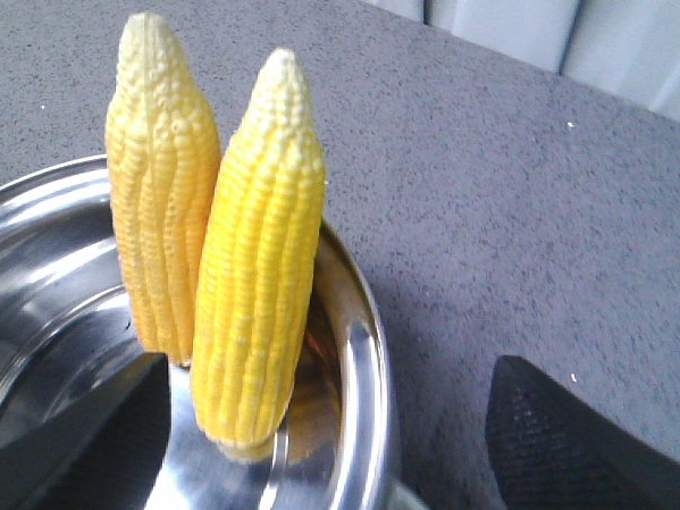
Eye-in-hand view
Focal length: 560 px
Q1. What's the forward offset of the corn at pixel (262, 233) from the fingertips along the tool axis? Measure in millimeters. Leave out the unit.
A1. 96

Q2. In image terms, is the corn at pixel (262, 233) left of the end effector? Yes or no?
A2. yes

